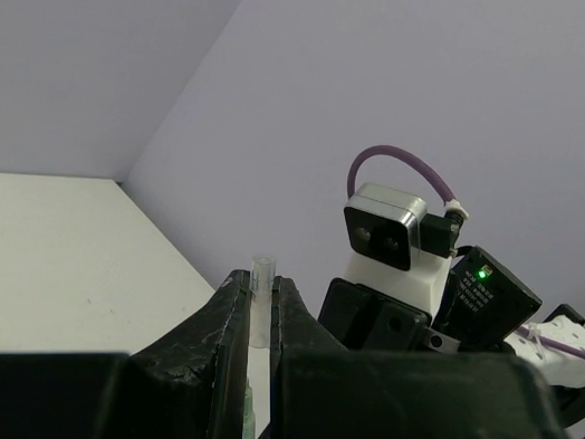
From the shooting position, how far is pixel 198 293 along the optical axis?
33.07 inches

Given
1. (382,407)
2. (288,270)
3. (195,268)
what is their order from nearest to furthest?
(382,407) < (288,270) < (195,268)

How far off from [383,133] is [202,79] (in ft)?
1.301

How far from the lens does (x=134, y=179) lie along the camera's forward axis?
99.6 cm

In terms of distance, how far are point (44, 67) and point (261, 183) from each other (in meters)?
0.420

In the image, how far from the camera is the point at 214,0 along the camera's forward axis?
0.825 m

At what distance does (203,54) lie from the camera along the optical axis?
2.978 ft

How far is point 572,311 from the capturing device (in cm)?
51.0

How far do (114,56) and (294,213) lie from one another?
1.390 feet

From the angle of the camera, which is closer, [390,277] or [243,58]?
[390,277]

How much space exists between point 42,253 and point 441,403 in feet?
2.383

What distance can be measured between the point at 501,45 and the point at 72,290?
76.9cm

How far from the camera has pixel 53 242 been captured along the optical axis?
2.223ft

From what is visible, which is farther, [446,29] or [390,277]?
[446,29]

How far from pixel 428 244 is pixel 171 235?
801mm

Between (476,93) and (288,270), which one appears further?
(288,270)

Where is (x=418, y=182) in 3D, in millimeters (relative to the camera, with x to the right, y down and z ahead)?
(221, -64, 782)

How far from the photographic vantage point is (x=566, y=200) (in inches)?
27.54

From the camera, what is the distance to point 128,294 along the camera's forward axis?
0.702m

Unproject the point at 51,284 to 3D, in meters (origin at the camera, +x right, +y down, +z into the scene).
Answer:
(-0.343, 0.092, 0.608)

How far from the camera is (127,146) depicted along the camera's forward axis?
934 millimetres

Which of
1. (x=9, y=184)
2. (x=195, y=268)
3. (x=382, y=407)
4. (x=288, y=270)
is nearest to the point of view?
(x=382, y=407)

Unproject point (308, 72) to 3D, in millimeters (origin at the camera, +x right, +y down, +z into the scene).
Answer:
(30, -278, 841)
